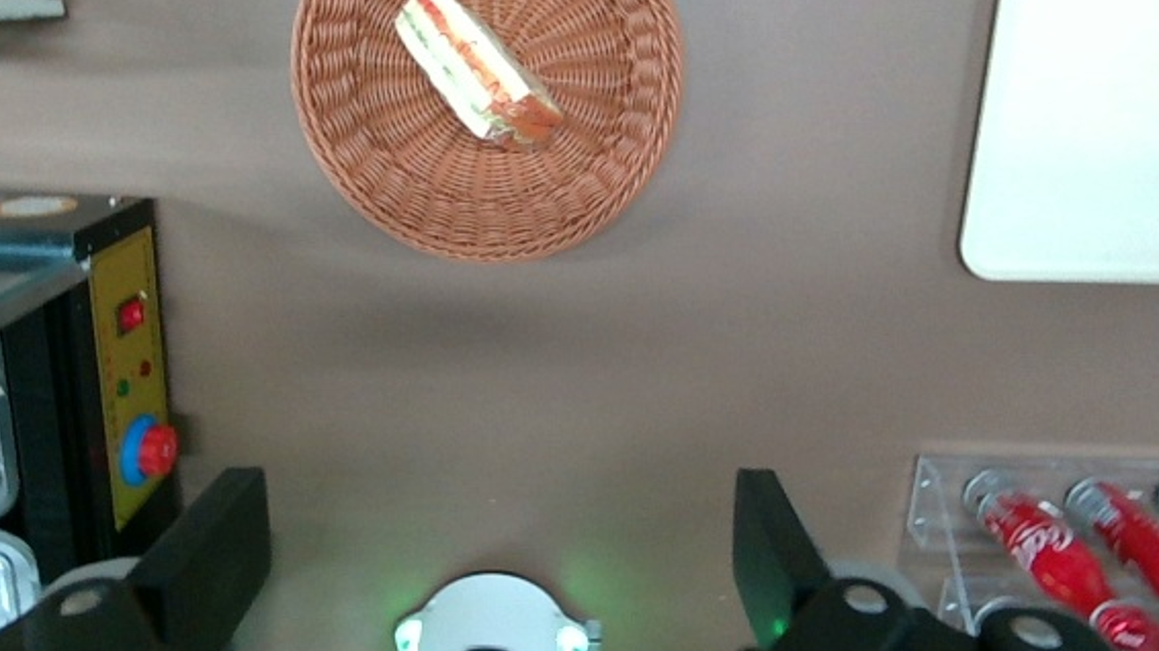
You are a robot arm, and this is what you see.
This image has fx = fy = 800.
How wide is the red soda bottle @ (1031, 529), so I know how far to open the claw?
about 5.4 cm
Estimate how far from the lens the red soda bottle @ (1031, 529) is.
about 67.8 cm
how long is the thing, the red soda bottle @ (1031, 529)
about 14.5 cm
